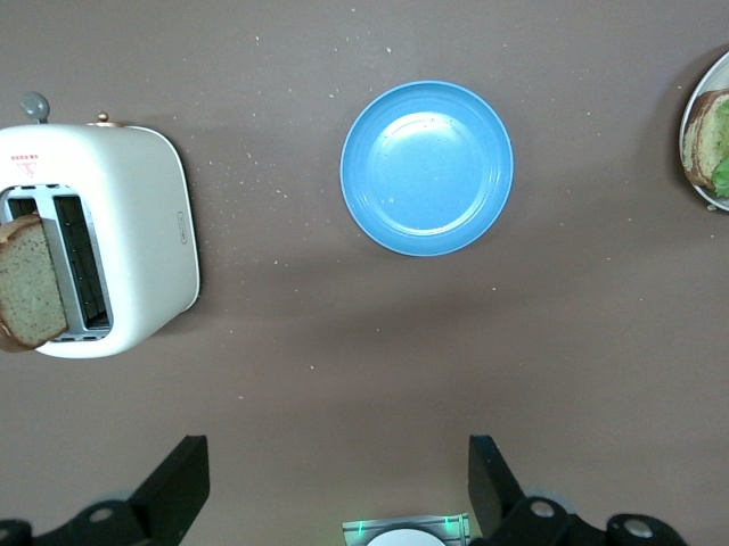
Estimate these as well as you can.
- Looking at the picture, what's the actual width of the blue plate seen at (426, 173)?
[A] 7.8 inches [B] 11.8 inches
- A
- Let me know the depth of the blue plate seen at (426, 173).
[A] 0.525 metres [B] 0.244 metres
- A
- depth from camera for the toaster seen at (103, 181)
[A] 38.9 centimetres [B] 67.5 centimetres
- A
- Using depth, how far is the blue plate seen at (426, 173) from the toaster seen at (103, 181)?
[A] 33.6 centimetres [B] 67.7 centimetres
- A
